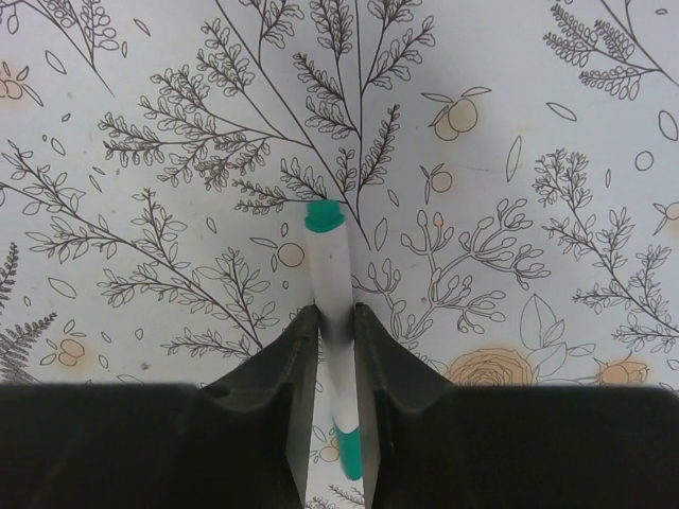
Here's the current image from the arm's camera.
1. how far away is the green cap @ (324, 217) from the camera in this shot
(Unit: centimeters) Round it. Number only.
13
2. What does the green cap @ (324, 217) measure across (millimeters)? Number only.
11
